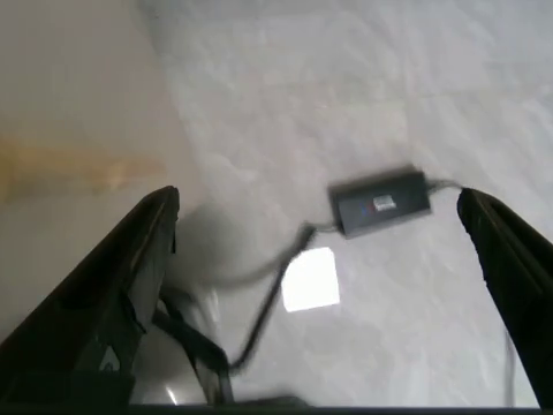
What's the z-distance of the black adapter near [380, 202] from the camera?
76.0 cm

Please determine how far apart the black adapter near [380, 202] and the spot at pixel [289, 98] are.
28.5 cm

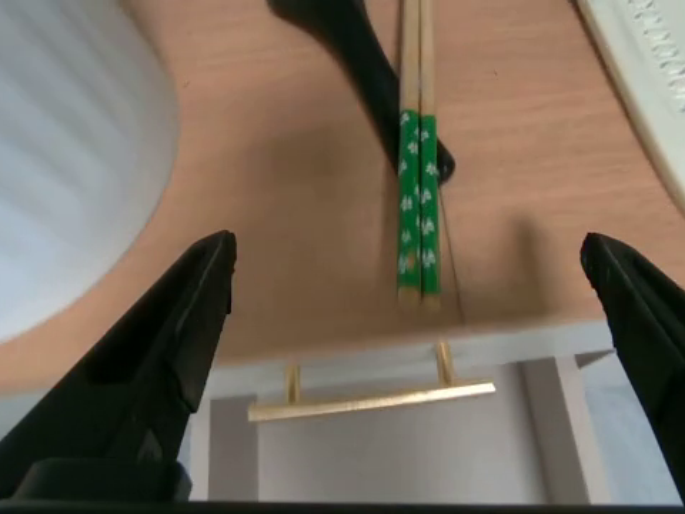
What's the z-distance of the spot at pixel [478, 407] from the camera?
51.6 cm

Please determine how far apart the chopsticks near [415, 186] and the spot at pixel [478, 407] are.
41.5 cm

